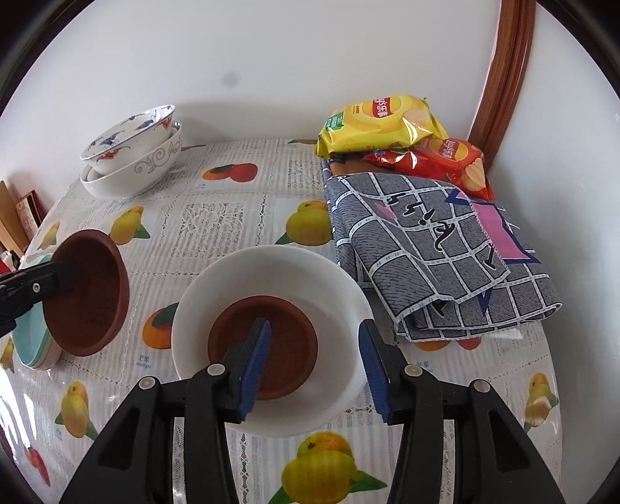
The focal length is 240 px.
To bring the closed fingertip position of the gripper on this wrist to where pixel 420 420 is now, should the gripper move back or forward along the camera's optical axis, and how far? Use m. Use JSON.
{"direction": "back", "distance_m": 0.077}

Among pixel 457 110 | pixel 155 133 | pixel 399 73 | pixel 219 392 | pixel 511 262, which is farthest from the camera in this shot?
pixel 457 110

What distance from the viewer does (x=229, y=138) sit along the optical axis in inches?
15.55

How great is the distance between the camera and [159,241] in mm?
237

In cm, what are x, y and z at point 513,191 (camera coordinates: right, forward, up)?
(41.0, 34.8, 15.0)

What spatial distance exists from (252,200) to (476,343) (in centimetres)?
29.8

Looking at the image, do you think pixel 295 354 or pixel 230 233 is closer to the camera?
pixel 295 354

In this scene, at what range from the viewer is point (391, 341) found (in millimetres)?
187

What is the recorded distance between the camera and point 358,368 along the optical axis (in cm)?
12.5

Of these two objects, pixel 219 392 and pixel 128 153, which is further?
pixel 128 153

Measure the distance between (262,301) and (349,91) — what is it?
39.8 centimetres

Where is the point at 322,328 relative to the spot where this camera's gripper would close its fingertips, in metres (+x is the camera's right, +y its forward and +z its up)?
(0.004, 0.030, -0.007)

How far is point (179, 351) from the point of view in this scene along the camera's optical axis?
116 mm

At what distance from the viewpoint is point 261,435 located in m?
0.095

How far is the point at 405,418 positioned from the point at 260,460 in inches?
5.26

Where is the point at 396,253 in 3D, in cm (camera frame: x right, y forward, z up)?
(5.9, 16.6, 0.8)

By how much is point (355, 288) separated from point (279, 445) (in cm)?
12.9

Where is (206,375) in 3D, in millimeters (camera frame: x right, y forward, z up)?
(-39, 72, -39)

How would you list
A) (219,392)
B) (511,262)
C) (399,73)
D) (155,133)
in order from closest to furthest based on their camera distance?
(219,392), (511,262), (155,133), (399,73)

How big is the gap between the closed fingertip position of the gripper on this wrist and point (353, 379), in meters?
0.035

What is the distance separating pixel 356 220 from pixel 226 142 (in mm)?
353

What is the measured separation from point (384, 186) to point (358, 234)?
0.305ft

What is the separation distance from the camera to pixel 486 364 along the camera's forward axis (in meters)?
0.174

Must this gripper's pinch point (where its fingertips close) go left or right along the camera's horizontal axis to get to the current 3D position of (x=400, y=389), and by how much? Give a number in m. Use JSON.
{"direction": "right", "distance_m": 0.028}

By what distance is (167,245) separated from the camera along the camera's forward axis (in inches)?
9.24

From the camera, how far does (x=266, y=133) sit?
0.399 meters

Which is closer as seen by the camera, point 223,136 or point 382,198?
point 382,198
